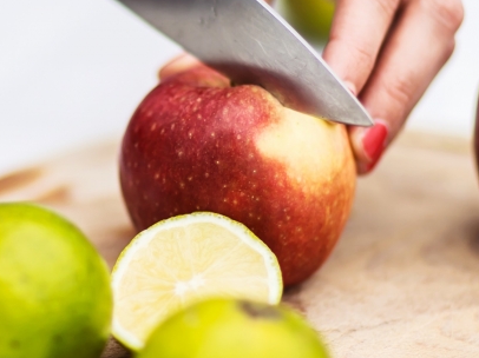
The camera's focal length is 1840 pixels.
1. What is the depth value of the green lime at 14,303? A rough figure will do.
21 inches
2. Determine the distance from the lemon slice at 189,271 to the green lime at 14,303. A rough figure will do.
3 inches
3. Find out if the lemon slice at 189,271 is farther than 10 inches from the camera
Yes
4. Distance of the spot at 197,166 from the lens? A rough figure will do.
24 inches
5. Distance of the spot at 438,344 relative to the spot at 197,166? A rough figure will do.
4 inches
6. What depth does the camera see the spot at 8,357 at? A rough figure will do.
21 inches
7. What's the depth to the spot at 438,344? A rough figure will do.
24 inches
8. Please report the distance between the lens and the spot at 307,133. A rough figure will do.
24 inches
